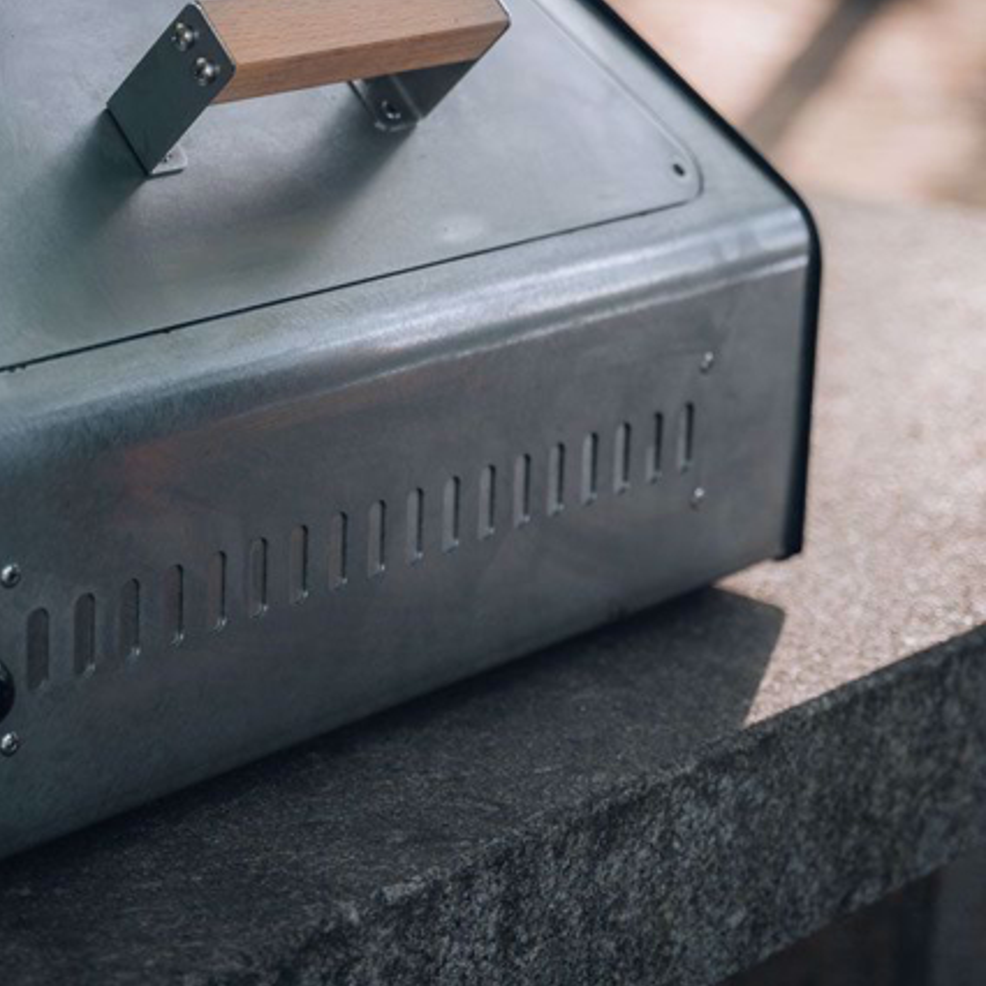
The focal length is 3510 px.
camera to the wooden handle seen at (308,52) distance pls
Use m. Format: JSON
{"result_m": 1.20}
